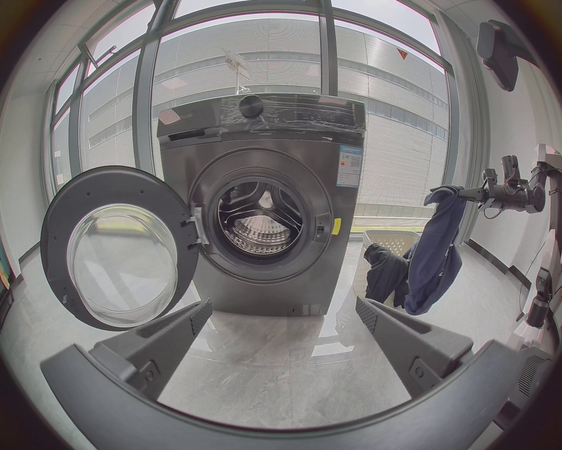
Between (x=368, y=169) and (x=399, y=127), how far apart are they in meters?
0.50

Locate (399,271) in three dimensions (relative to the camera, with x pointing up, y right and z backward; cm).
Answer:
(-18.0, 46.2, -48.3)

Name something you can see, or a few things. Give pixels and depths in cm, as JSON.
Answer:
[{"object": "machine", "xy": [262, 216], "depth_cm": 73.8}]

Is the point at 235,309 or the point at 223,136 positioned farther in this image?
the point at 235,309

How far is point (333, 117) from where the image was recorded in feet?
1.03

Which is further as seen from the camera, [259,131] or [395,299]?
[395,299]

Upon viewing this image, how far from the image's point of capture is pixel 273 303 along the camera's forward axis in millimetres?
593

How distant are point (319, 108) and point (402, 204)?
4.829ft

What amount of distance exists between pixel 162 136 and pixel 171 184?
14.6 cm

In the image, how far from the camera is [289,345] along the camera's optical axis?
52.1 centimetres

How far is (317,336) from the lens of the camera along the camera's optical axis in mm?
555

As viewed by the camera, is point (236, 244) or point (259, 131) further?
point (236, 244)

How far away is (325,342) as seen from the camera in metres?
0.53

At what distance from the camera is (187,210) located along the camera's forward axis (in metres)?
0.40

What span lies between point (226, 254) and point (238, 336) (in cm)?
38.2

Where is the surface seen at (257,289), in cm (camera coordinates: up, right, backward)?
(-24.9, -9.1, -55.7)

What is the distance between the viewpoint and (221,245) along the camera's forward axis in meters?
0.49

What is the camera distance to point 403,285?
0.51 metres
